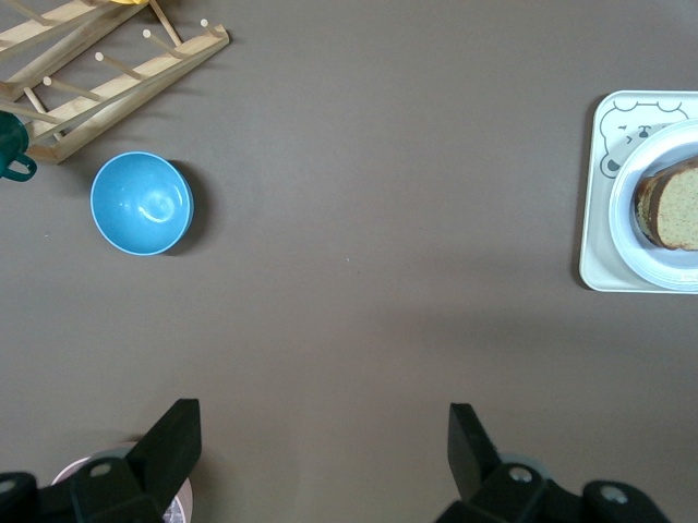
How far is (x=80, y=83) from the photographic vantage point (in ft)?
1.934

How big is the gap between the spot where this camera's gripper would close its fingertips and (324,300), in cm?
44.6

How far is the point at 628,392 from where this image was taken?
606mm

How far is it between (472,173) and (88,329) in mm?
607

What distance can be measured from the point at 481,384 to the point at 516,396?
0.054 m

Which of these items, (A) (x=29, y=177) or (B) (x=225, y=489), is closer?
(A) (x=29, y=177)

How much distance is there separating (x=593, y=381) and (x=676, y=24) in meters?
0.488

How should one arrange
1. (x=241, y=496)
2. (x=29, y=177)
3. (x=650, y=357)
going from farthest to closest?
(x=241, y=496)
(x=650, y=357)
(x=29, y=177)

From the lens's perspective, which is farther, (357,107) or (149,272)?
(149,272)

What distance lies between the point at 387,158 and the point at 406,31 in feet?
0.550

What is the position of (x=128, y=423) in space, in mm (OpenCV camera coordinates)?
(-347, 243, 649)

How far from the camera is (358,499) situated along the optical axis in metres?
0.646

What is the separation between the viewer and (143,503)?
0.280 ft

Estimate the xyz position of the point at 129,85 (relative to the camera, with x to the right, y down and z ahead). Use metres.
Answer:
(-0.287, -0.233, 0.539)

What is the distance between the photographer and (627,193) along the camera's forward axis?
54.6cm

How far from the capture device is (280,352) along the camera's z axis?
2.042ft

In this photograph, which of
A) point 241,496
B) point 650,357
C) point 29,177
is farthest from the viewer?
point 241,496

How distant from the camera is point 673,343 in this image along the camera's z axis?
1.953 feet

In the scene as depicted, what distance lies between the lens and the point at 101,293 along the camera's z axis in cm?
62.4

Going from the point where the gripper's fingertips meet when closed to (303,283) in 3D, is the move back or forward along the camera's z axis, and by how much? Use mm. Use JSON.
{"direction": "forward", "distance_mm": 444}

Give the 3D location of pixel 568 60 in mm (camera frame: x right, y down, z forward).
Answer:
(285, -272, 553)

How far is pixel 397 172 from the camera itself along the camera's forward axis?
1.909 ft

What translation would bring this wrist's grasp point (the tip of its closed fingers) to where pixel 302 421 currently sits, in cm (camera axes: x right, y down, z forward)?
(-6.5, 17.1, 47.0)

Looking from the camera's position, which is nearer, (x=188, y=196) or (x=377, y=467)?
(x=188, y=196)

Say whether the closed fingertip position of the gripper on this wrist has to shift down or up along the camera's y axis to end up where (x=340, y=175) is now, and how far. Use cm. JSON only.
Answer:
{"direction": "up", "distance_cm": 18.7}

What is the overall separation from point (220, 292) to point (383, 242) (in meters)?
0.246

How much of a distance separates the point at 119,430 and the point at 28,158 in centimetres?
41.3
